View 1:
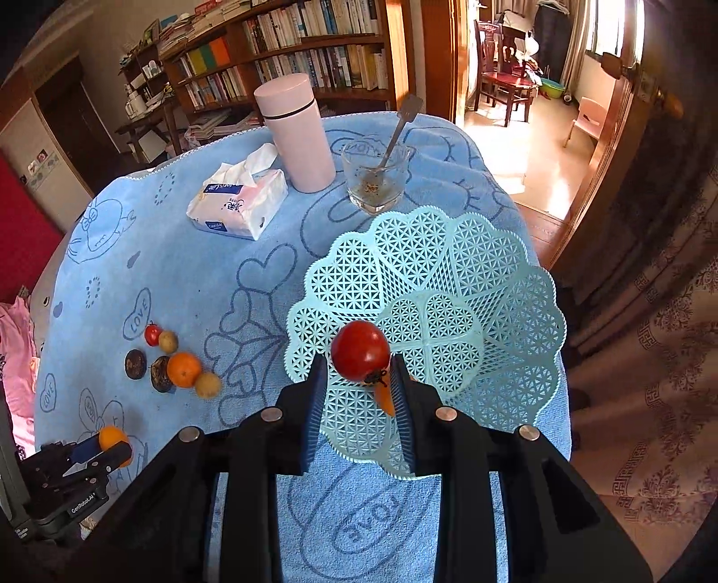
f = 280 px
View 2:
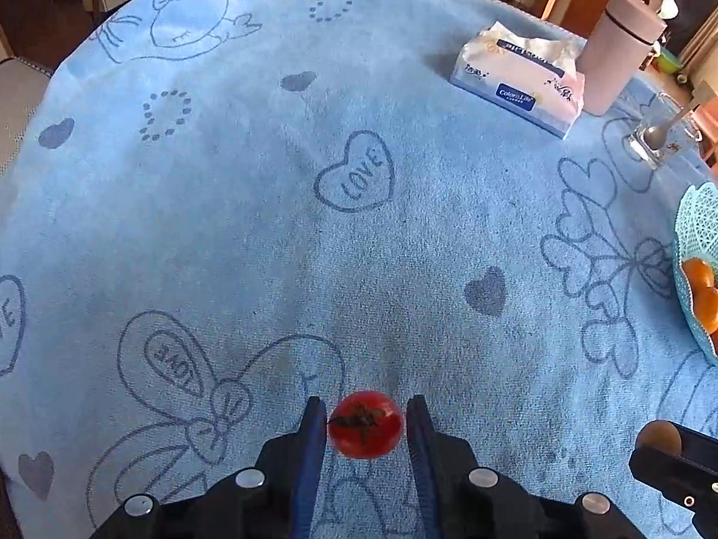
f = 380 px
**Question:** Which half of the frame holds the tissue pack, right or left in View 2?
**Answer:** right

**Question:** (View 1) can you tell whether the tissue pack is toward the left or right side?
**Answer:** left

